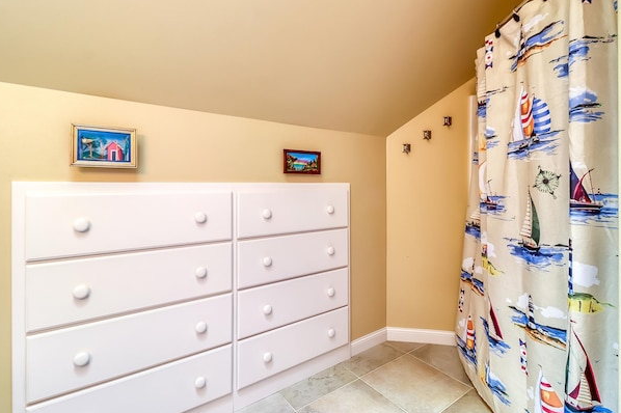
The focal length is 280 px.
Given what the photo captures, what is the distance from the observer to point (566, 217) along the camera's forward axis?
106 cm

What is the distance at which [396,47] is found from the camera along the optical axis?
1.51 m

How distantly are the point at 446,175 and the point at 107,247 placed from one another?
6.87 feet

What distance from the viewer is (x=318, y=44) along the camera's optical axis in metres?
1.36

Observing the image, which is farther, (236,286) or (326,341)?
(326,341)

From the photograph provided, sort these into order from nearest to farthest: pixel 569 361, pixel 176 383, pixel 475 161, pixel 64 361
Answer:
pixel 569 361 → pixel 64 361 → pixel 176 383 → pixel 475 161

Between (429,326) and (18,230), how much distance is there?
2427 millimetres

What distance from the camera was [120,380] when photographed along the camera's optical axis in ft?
4.08

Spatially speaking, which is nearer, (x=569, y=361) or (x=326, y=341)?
(x=569, y=361)

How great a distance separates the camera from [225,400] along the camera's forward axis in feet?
4.92

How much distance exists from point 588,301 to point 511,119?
84 cm

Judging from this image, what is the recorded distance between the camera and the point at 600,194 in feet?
3.11

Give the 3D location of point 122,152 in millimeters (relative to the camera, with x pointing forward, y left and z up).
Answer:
(1230, 809, 235)

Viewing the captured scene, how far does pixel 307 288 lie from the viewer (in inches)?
69.6

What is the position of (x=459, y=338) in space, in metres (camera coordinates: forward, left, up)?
(1.89, -1.01, -0.90)

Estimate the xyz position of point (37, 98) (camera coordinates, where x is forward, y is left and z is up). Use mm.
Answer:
(1121, 1061, 423)

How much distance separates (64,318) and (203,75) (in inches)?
45.9

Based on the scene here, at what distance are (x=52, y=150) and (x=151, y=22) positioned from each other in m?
0.64

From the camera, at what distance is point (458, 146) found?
2.04m

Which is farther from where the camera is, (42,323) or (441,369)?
(441,369)

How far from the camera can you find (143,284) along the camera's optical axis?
129cm

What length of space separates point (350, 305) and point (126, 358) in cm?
132

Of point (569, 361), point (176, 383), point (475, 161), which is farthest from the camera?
point (475, 161)
